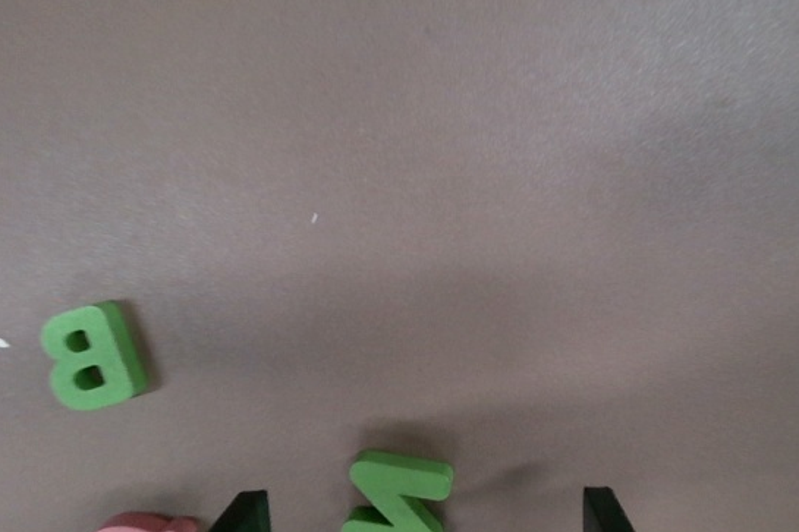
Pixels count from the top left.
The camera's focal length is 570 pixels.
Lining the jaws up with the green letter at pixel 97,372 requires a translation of 10.4 centimeters left and 3.4 centimeters up.
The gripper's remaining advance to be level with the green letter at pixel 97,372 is 1.8 centimeters.
